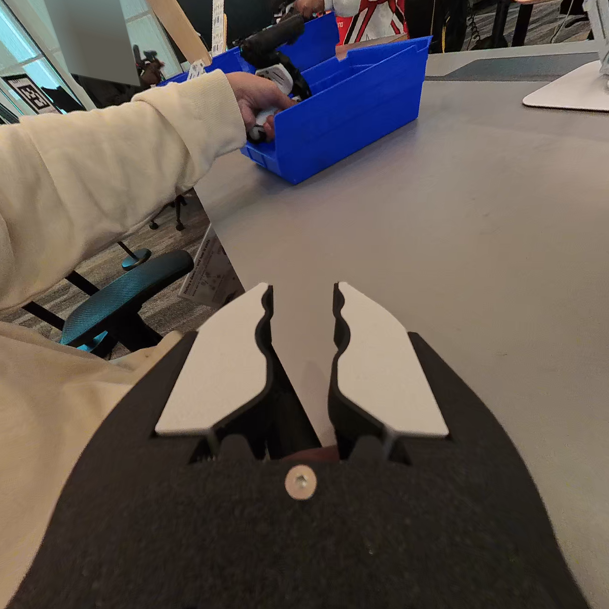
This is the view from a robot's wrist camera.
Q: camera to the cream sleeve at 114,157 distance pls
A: About 32.3 centimetres.
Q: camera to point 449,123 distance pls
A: About 41.6 centimetres.
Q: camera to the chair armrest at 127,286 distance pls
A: About 43.3 centimetres.
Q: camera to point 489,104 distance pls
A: About 41.8 centimetres.
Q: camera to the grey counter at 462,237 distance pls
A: About 24.8 centimetres.
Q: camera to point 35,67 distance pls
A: About 333.9 centimetres.
